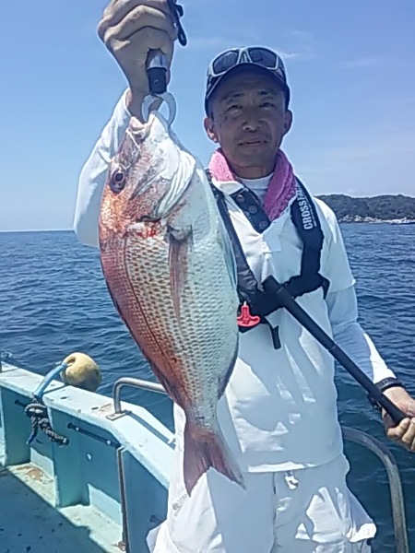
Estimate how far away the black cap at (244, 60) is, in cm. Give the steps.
Edge pixels: (205, 86), (289, 86)
Real size ≈ 17.3 cm
Apparent size = 289 - 205 = 84 px
Focal length ≈ 450 px
Distance from the camera = focal length × real size / apparent size = 450 × 17.3 / 84 = 92.7 cm
